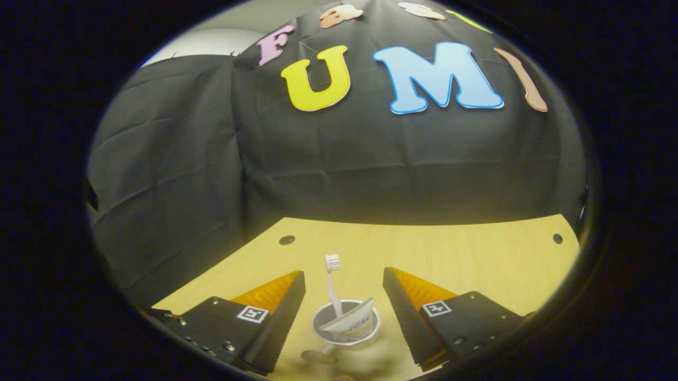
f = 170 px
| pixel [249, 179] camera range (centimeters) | 84.0 |
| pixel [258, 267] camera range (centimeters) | 35.0 |
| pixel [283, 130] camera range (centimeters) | 64.0 |
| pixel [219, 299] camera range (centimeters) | 6.7 |
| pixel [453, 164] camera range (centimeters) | 38.9 |
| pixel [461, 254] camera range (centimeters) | 27.7 |
